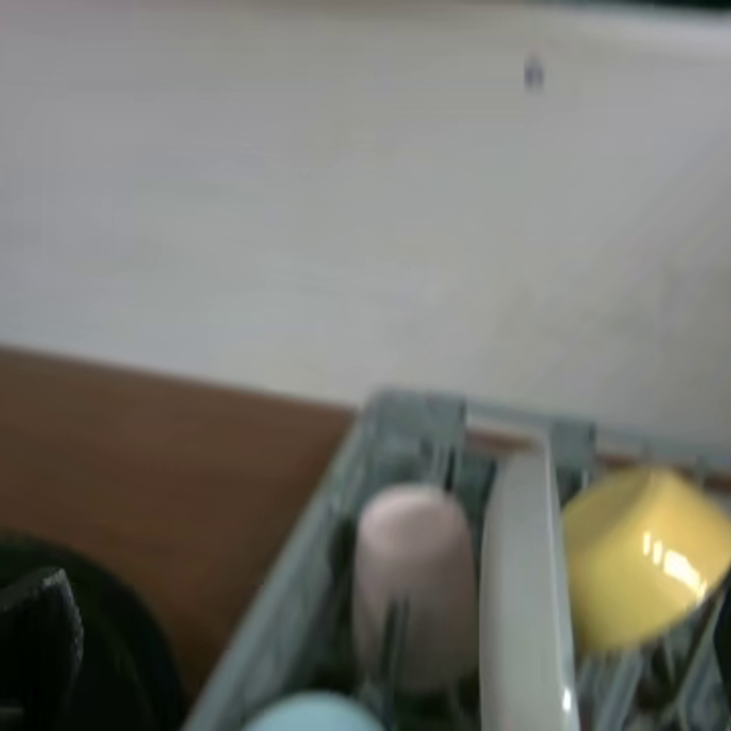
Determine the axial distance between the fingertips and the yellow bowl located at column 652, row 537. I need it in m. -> Projected onto the approach axis, the distance from the fingertips to the yellow bowl located at column 652, row 537 comes to 0.197 m.
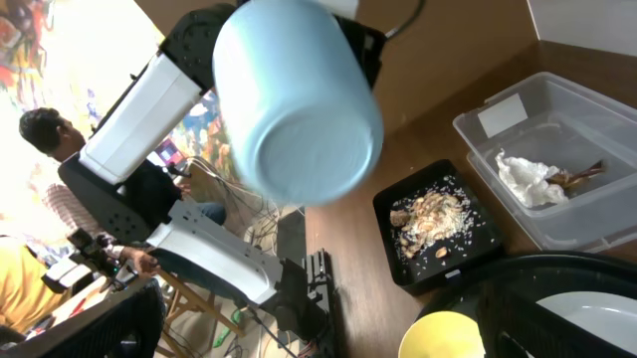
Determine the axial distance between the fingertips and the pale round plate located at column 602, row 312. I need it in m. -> Projected onto the approach axis, the distance from the fingertips to the pale round plate located at column 602, row 312 comes to 0.203 m.
